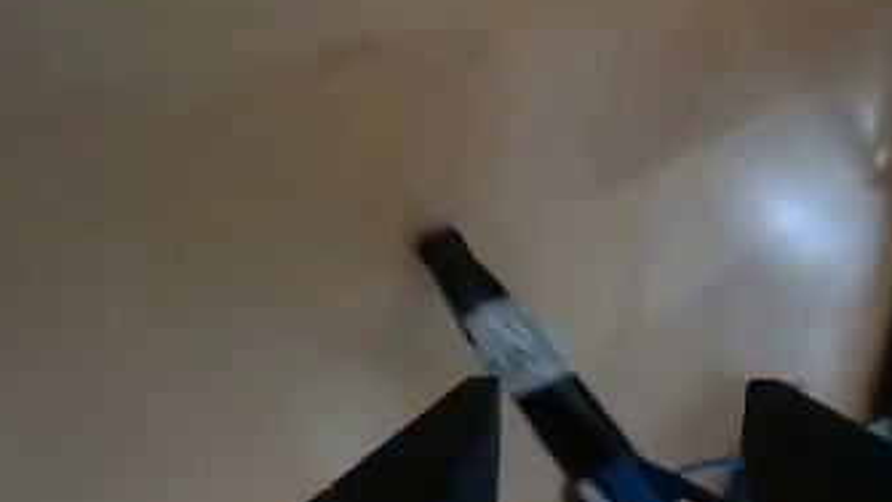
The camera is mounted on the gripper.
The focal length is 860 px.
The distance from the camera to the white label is 5.7 inches.
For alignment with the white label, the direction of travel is left.
